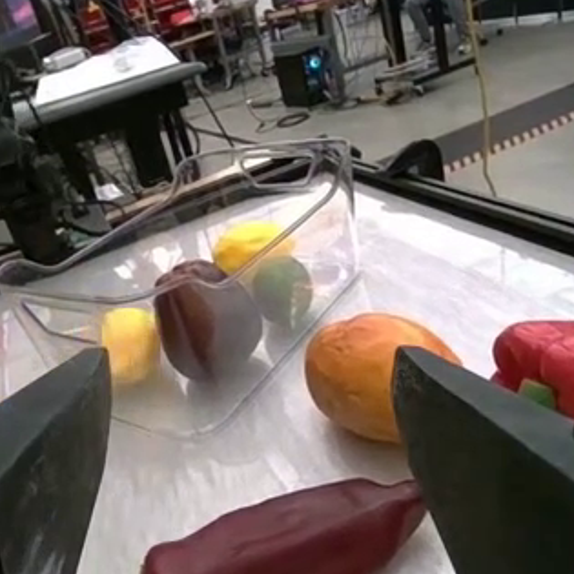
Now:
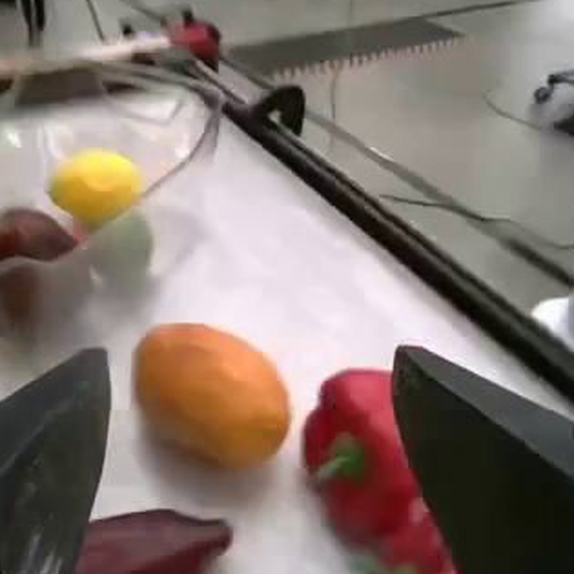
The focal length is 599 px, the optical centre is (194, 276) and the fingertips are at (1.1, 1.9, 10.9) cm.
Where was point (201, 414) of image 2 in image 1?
[372, 388]
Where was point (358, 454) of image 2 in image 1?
[545, 392]
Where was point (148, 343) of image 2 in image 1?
[312, 346]
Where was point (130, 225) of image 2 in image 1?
[284, 263]
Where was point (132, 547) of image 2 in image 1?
[326, 511]
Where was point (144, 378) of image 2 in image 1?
[314, 377]
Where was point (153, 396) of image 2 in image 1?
[326, 389]
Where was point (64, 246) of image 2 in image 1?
[224, 276]
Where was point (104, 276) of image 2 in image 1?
[275, 320]
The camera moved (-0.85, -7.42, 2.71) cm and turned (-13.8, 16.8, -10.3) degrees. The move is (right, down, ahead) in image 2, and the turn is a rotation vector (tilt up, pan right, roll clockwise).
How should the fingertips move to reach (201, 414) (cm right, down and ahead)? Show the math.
Match in image 1: (372, 388)
Lens distortion: small
Without the rotation = (372, 388) rotated by (13.8, -16.8, 10.3) degrees = (181, 254)
Shift in y = 254 - 414 = -160 px
Pixels from centre = 254 - 276 = -22 px
Depth = (focal length * move down - pixels from centre * move ahead) / shift = (599 * (-7.42) - (-22) * 2.71) / (-160) = (-4444.58 - (-59.62)) / (-160) = -4384.96 / (-160) = 27.4 cm
Right of the camera = (x - centre x) * depth / focal length = (201 - 194) * 27.4 / 599 = 0.3 cm
Down from the camera = (y - centre y) * depth / focal length = (414 - 276) * 27.4 / 599 = 6.3 cm
Offset = (right, down, depth) - fingertips = (0.3, 6.3, 27.4) - (1.1, 1.9, 10.9) = (-0.8, 4.4, 16.5) cm
Would the fingertips close on that exact spot? no
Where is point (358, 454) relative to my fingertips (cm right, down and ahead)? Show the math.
Match in image 1: (545, 392)
Lens distortion: small
Without the rotation = (545, 392) rotated by (13.8, -16.8, 10.3) degrees = (323, 280)
Shift in y = 280 - 454 = -174 px
Pixels from centre = 280 - 276 = 4 px
Depth = (focal length * move down - pixels from centre * move ahead) / shift = (599 * (-7.42) - 4 * 2.71) / (-174) = (-4444.58 - 10.84) / (-174) = -4455.42 / (-174) = 25.6 cm
Right of the camera = (x - centre x) * depth / focal length = (358 - 194) * 25.6 / 599 = 7.0 cm
Down from the camera = (y - centre y) * depth / focal length = (454 - 276) * 25.6 / 599 = 7.6 cm
Offset = (right, down, depth) - fingertips = (7.0, 7.6, 25.6) - (1.1, 1.9, 10.9) = (5.9, 5.7, 14.7) cm
Would the fingertips close on that exact spot? no
